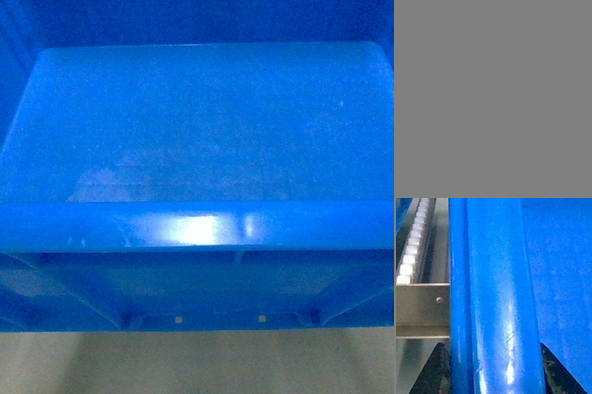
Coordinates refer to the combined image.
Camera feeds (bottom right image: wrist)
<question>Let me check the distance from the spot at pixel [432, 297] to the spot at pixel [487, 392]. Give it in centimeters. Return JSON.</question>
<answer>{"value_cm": 44.4}</answer>
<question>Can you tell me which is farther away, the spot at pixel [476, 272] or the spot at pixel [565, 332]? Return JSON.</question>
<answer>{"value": "spot at pixel [565, 332]"}</answer>
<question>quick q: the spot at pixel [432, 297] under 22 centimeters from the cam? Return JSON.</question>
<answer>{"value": false}</answer>
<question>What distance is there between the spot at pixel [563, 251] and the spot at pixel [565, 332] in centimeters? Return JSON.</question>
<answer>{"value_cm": 6.7}</answer>
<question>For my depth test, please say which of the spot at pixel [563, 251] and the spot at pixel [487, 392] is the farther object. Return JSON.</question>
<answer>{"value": "spot at pixel [563, 251]"}</answer>
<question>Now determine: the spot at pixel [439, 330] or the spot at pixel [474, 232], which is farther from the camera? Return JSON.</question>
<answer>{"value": "spot at pixel [439, 330]"}</answer>
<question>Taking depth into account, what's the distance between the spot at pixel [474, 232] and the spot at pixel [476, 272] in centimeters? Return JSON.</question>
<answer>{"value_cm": 1.2}</answer>
